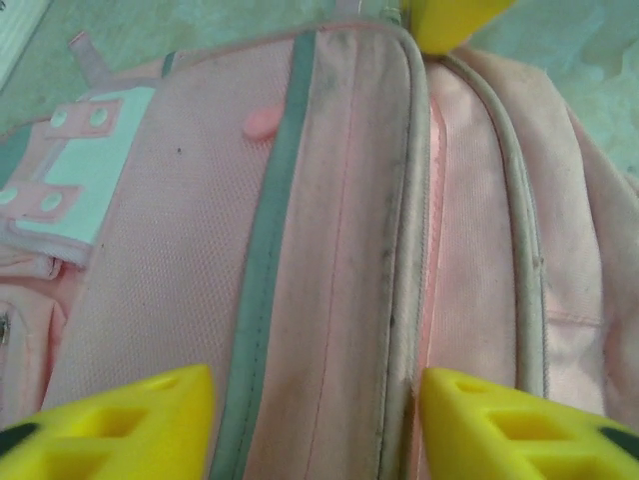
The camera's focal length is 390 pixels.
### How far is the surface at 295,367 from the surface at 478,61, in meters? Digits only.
0.147

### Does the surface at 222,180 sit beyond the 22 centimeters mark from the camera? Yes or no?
No.

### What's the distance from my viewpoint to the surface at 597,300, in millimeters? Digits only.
129

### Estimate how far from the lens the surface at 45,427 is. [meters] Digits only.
0.064

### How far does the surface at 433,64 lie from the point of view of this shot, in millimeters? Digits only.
167

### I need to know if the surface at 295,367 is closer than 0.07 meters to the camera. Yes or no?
No.

